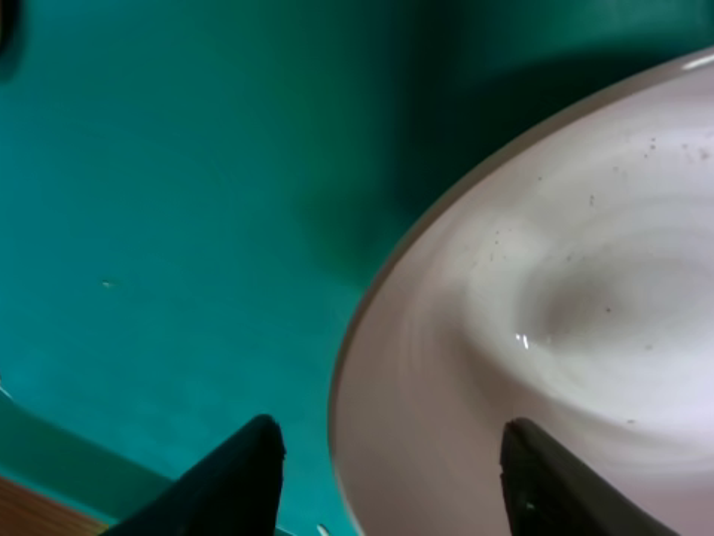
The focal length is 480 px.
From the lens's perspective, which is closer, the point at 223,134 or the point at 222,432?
the point at 223,134

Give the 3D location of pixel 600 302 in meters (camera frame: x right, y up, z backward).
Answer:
(0.054, -0.008, -0.104)

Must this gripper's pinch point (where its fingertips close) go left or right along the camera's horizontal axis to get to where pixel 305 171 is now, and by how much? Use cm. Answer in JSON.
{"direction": "left", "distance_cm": 1.8}

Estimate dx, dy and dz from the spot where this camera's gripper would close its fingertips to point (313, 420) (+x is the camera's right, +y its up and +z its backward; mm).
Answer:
(-19, -10, -48)

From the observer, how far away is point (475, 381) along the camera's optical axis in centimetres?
11.6

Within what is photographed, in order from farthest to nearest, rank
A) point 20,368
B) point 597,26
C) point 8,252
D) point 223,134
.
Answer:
point 20,368 > point 8,252 > point 223,134 > point 597,26

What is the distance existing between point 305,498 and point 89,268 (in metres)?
0.096

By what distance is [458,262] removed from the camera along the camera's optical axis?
0.106 metres

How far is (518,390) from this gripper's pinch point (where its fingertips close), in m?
0.040

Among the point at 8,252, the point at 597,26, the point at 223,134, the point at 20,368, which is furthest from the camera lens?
the point at 20,368

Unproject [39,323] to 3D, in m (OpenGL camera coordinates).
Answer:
(-0.097, -0.017, -0.154)

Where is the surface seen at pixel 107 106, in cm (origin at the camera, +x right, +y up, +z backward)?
(-5.7, 3.7, -11.5)

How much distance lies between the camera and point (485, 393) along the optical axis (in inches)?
4.61

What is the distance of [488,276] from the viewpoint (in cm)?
10.6

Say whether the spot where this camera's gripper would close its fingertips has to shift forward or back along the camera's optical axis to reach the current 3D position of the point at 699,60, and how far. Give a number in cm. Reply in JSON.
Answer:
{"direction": "back", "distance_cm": 1.8}

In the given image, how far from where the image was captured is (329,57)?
97 mm

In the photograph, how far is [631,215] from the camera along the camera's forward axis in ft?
0.305

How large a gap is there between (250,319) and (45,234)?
0.202ft

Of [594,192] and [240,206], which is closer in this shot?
[594,192]

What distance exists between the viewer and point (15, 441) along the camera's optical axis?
169 millimetres

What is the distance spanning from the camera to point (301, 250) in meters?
0.119

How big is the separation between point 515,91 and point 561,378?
68 millimetres

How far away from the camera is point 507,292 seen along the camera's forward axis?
0.107m

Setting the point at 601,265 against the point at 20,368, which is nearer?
the point at 601,265

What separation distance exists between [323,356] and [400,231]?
0.043 metres

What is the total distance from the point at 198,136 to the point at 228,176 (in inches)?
0.43

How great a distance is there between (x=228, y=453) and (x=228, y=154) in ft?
0.217
